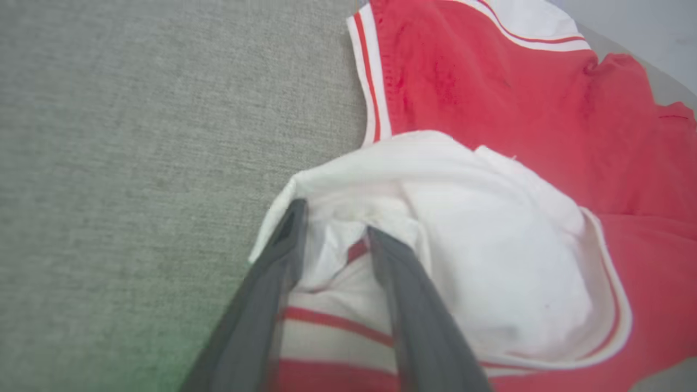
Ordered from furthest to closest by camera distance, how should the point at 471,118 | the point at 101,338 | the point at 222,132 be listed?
1. the point at 471,118
2. the point at 222,132
3. the point at 101,338

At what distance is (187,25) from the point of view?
0.402 ft

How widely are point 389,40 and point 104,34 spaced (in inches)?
5.19

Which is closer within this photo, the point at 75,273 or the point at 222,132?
the point at 75,273

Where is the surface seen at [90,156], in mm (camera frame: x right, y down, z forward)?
(-90, -11, 91)

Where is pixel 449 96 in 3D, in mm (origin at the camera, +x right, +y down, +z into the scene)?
(56, -50, 142)

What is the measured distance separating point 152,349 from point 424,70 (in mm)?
165

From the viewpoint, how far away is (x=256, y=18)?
13.6cm

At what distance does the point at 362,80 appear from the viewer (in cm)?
13.2

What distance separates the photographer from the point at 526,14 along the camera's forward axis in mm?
210

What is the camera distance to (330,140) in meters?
0.121

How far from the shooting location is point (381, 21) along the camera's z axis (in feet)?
0.465

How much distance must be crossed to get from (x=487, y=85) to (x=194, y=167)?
0.169m

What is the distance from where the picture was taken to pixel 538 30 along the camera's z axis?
201 mm

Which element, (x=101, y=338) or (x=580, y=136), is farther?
(x=580, y=136)

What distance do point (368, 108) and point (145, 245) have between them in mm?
105

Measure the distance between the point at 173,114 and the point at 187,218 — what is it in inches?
1.71

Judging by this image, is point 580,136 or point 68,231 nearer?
point 68,231

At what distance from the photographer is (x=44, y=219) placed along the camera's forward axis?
3.20 inches

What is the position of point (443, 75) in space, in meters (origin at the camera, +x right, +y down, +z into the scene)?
(0.053, -0.061, 0.143)

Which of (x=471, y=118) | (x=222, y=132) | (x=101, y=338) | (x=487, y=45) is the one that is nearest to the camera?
(x=101, y=338)

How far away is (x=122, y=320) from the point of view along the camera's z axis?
0.260 ft

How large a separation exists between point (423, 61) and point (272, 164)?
9.9cm
